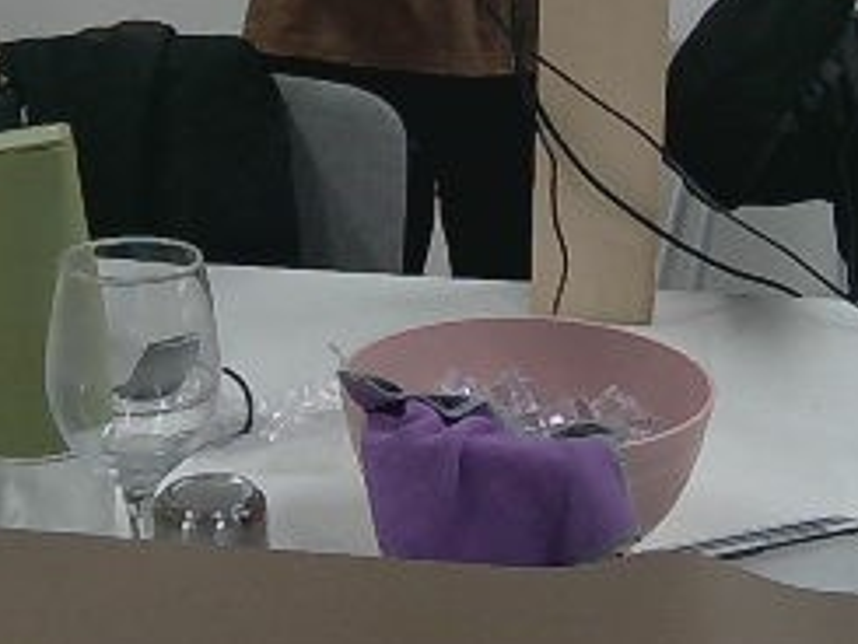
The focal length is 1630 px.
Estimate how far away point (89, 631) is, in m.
0.581
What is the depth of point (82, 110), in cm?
140.8
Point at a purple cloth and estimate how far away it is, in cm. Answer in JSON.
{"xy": [464, 488], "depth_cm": 75.3}
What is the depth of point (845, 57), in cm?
149.4
